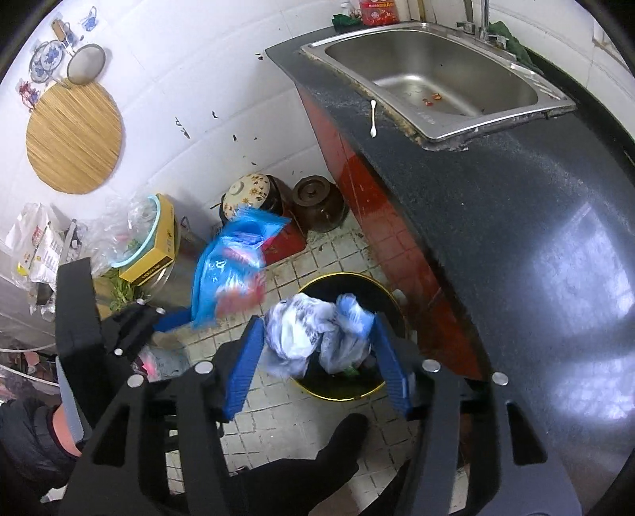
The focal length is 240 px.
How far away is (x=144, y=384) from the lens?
0.06 meters

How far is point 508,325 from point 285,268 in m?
1.00

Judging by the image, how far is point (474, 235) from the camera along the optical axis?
16.4cm

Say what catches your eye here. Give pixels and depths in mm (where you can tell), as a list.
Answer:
- dark countertop (496, 206): 167 mm
- steel sink (437, 76): 446 mm
- crumpled white-and-blue plastic bag (314, 334)
- bin (349, 381)
- cotton swab (373, 118): 243 mm

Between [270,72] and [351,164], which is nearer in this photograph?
[351,164]

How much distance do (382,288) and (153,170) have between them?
909mm

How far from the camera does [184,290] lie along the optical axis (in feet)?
2.82

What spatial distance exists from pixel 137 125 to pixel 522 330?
1.02 meters

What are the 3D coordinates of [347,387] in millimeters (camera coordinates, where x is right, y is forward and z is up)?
(57, 439, -256)

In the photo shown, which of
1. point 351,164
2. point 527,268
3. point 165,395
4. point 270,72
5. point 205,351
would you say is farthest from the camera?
point 205,351

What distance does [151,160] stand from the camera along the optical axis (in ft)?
2.28

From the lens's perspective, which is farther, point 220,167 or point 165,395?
point 220,167

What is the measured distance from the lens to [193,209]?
0.98m

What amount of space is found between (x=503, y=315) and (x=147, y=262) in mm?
924

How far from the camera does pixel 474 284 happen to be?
0.15 m

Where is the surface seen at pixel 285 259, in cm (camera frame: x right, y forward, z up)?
(-15.7, 110.8, 0.5)

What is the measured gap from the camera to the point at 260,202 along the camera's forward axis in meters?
0.84

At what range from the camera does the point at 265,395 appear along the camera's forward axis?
87.3cm
